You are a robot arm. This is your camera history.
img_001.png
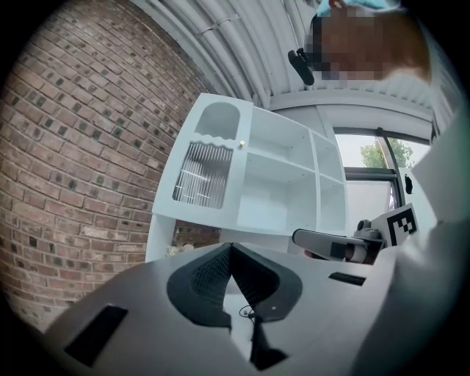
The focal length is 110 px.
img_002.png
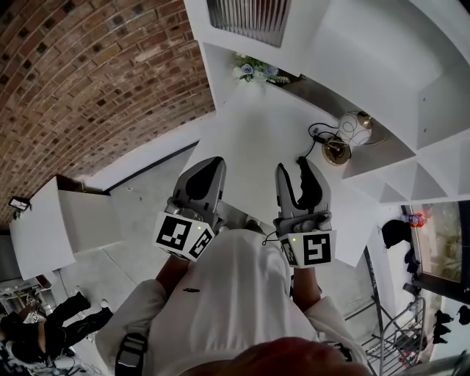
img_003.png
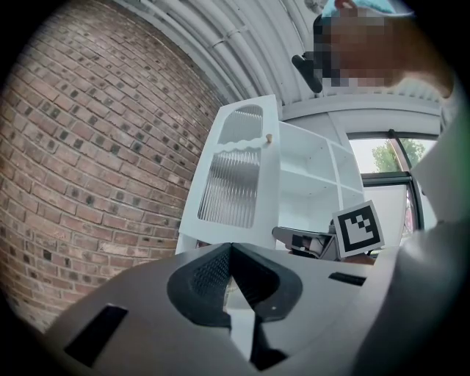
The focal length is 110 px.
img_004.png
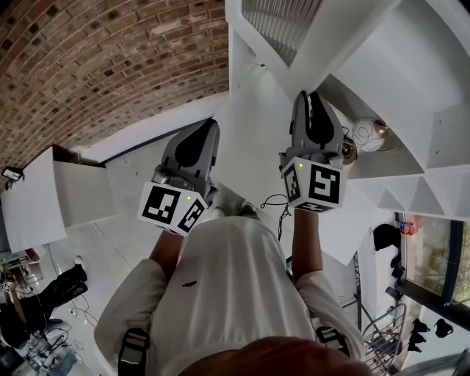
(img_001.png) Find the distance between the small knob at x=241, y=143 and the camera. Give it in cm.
42.6 centimeters.

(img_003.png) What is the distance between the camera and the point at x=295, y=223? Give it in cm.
61.8 centimeters.

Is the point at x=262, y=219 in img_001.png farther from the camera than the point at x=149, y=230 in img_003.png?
Yep.

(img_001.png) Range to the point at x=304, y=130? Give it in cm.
60.8 centimeters.

